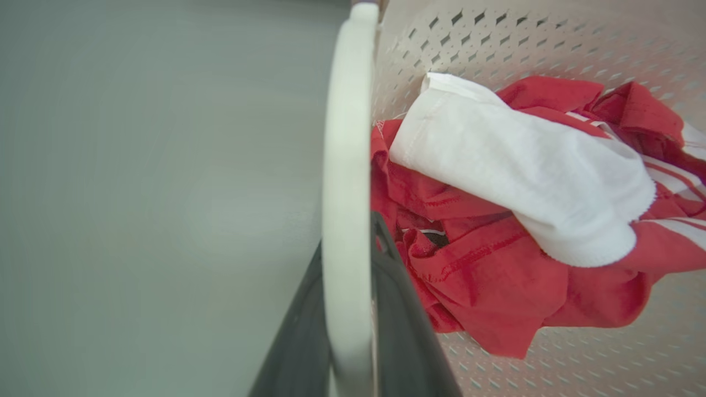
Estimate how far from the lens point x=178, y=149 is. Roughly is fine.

243 millimetres

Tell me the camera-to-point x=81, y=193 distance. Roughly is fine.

231 millimetres

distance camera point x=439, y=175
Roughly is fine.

148 millimetres

